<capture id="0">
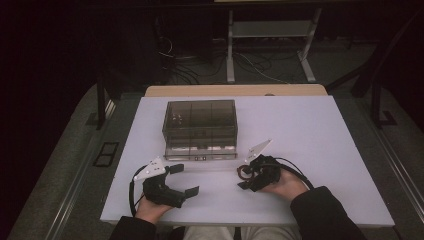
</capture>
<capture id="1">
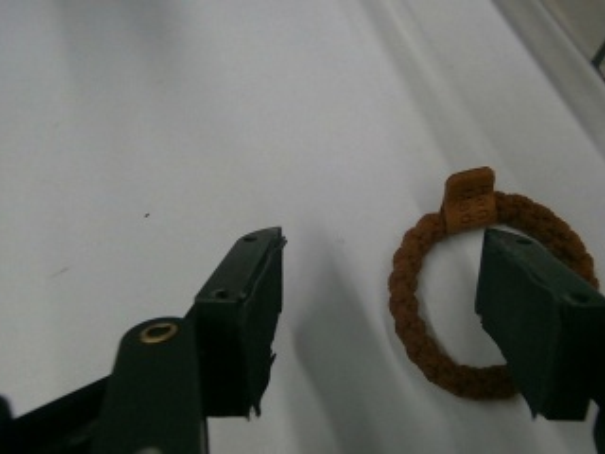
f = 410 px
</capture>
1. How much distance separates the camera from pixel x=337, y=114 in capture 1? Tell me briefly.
Estimated at 0.134 meters.
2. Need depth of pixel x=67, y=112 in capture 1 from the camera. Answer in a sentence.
It's about 0.157 meters away.
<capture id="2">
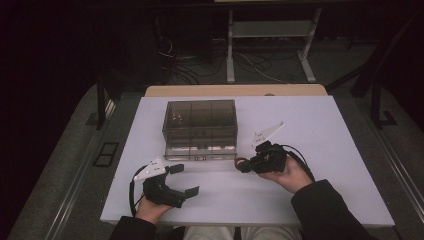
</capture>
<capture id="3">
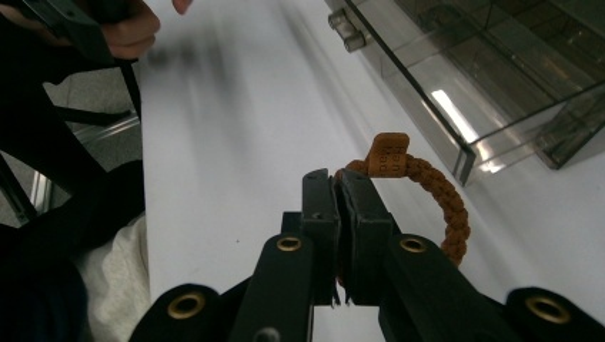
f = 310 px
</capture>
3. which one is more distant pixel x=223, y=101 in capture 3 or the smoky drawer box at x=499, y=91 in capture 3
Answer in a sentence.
The more distant is pixel x=223, y=101 in capture 3.
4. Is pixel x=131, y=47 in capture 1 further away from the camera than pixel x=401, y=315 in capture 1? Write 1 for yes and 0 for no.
1
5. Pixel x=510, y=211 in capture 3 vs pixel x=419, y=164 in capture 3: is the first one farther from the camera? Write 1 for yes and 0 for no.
1
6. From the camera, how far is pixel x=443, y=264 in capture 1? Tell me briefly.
Depth: 0.111 meters.
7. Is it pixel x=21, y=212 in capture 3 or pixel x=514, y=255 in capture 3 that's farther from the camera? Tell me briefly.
Pixel x=21, y=212 in capture 3, I'd say.
